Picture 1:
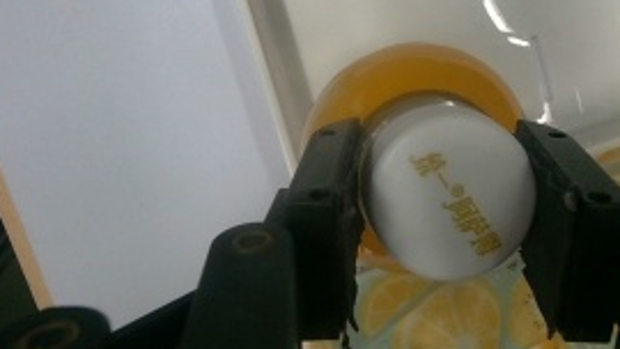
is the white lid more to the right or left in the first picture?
right
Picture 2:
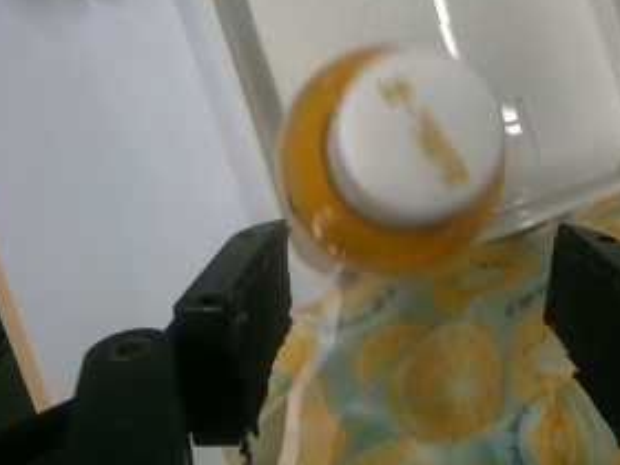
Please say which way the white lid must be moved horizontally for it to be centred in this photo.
left
